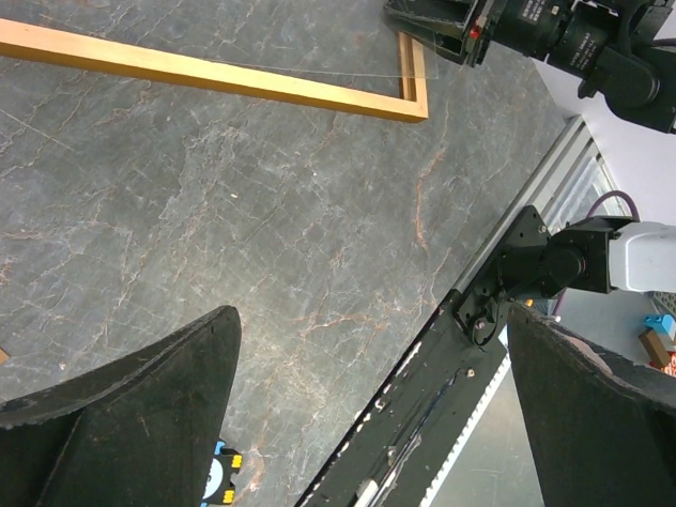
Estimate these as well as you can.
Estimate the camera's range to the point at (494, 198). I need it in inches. 21.9
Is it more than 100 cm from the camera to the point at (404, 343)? no
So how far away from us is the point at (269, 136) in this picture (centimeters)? 40.5
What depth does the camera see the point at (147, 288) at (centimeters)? 34.7
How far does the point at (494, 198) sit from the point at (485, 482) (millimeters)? 333
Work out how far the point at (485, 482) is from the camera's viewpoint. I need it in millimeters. 508
